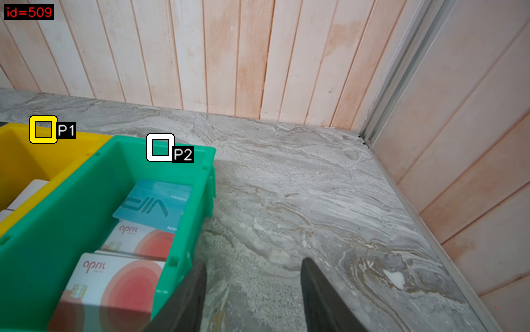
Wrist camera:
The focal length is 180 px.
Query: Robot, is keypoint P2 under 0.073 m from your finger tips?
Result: Nope
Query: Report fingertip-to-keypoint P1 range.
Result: About 0.281 m
